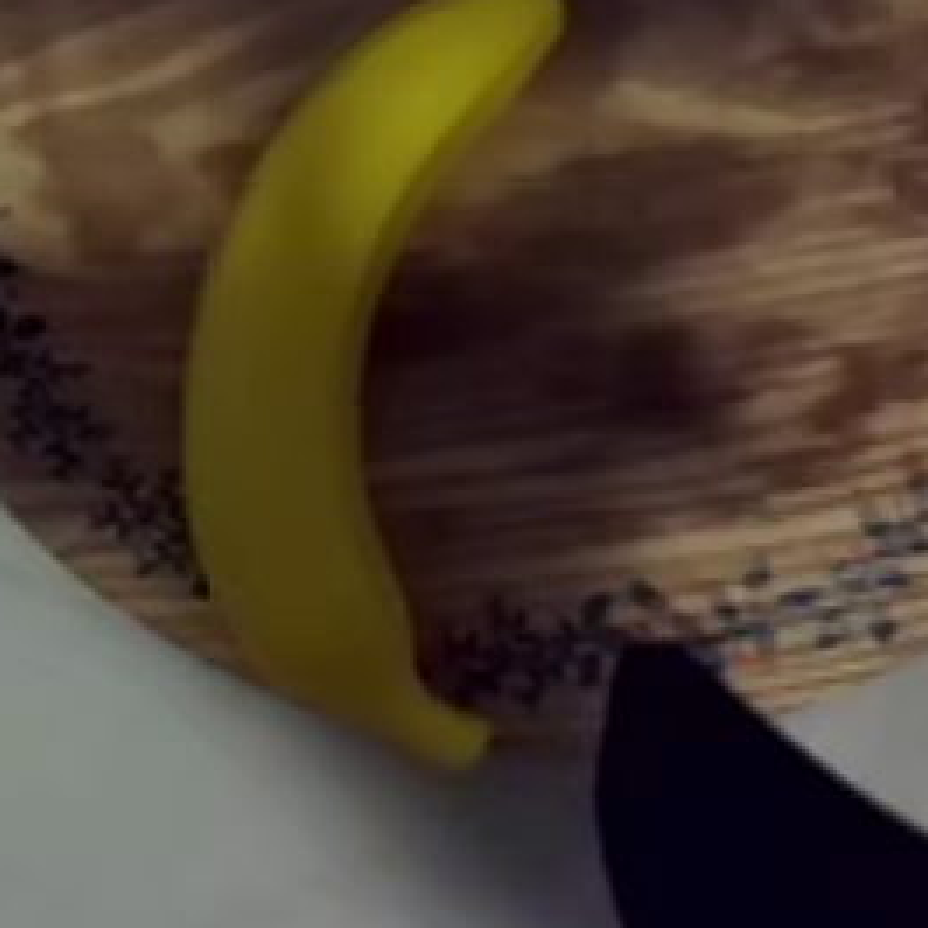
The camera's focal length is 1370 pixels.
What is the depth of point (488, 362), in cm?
26.5
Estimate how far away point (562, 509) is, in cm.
26.4
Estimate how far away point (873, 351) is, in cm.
24.9
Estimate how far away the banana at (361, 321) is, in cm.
25.3
